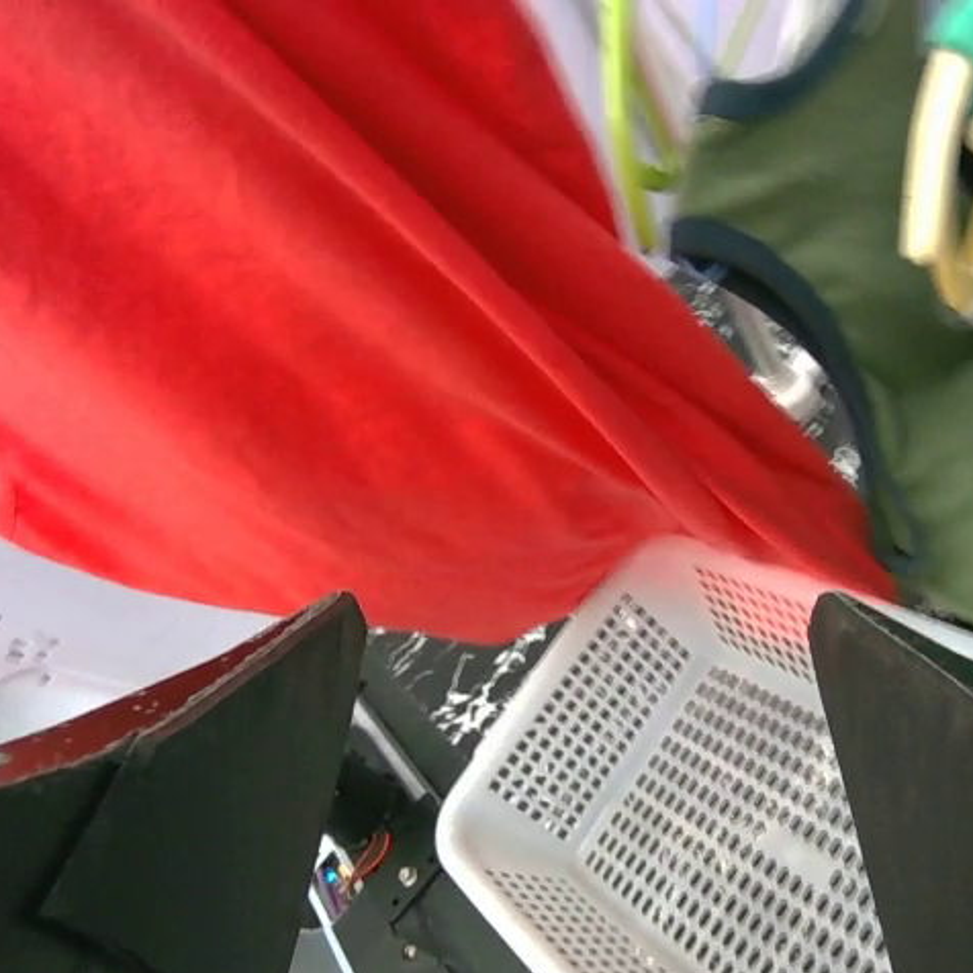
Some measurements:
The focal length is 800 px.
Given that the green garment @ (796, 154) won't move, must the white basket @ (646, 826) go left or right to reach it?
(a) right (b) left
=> a
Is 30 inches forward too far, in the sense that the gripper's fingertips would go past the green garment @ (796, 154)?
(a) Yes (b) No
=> a
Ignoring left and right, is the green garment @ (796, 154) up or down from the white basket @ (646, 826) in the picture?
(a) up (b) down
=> a
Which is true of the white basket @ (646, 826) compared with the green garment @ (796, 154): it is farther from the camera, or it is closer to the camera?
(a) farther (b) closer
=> a
